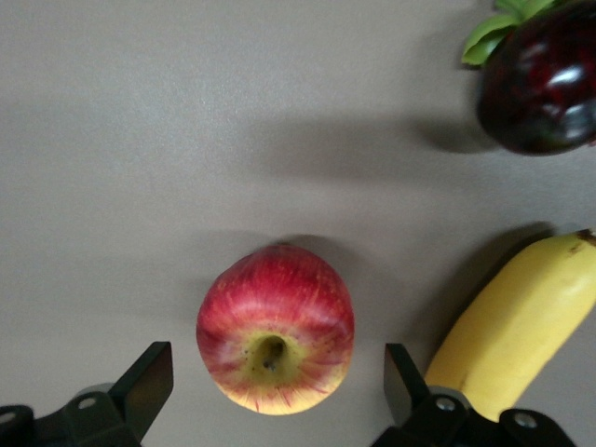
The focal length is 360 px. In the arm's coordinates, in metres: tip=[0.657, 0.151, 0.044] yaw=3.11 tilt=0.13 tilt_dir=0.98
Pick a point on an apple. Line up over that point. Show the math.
Apple: at (276, 340)
Going straight down, the gripper lands at: (278, 363)
Gap right in the picture ~ 0.000 m
Gap up in the picture ~ 0.014 m
Picture right, in the arm's axes = (cos(yaw), sin(yaw)) = (cos(3.11), sin(3.11)) = (-1.000, 0.032)
Picture up, in the arm's axes = (-sin(yaw), cos(yaw)) = (-0.032, -1.000)
Move = gap right * picture right + gap up * picture up = 0.000 * (-1.000, 0.032) + 0.014 * (-0.032, -1.000) = (0.000, -0.014) m
Goal = tip + move = (0.657, 0.151) + (0.000, -0.014) = (0.657, 0.137) m
Distance to move = sqrt(0.000**2 + (-0.014)**2) = 0.014 m
Already lined up (within 0.02 m)? 0.014 < 0.02, so yes
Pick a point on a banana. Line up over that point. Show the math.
Banana: at (521, 327)
Going straight down, the gripper lands at: (278, 363)
Gap right in the picture ~ 0.113 m
Gap up in the picture ~ 0.014 m
Picture right, in the arm's axes = (cos(yaw), sin(yaw)) = (cos(3.11), sin(3.11)) = (-1.000, 0.032)
Picture up, in the arm's axes = (-sin(yaw), cos(yaw)) = (-0.032, -1.000)
Move = gap right * picture right + gap up * picture up = 0.113 * (-1.000, 0.032) + 0.014 * (-0.032, -1.000) = (-0.113, -0.010) m
Goal = tip + move = (0.657, 0.151) + (-0.113, -0.010) = (0.544, 0.141) m
Distance to move = sqrt((-0.113)**2 + (-0.010)**2) = 0.113 m
Already lined up (within 0.02 m)? 0.113 >= 0.02, so no
